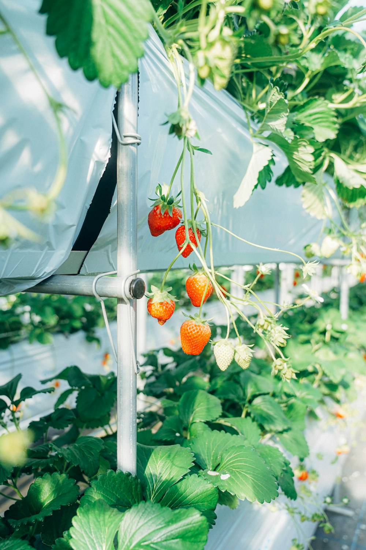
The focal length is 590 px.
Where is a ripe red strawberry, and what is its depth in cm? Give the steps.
Location: (163, 213)
Edges: (157, 236), (161, 185)
Size in the image = √((161 − 157)² + (236 − 185)²) = 51 px
Actual size ≈ 5.1 cm
Distance from the camera = focal length × actual size / size in the image = 590 × 5.1 / 51 = 59.0 cm
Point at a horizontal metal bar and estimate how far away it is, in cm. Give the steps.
Location: (80, 286)
Edges: (25, 290), (123, 288)
Size in the image = √((123 − 25)² + (290 − 288)²) = 98 px
Actual size ≈ 9.1 cm
Distance from the camera = focal length × actual size / size in the image = 590 × 9.1 / 98 = 54.8 cm
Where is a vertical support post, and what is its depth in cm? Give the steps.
Location: (122, 272)
Edges: (125, 470), (130, 77)
Size in the image = √((130 − 125)² + (470 − 77)²) = 393 px
Actual size ≈ 36.4 cm
Distance from the camera = focal length × actual size / size in the image = 590 × 36.4 / 393 = 54.6 cm
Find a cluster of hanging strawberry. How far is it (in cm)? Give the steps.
Location: (194, 286)
Edges: (156, 187), (220, 369)
Size in the image = √((220 − 156)² + (369 − 187)²) = 193 px
Actual size ≈ 19.0 cm
Distance from the camera = focal length × actual size / size in the image = 590 × 19.0 / 193 = 58.1 cm
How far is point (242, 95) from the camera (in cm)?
82.1
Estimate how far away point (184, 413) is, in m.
0.877
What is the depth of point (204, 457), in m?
0.714
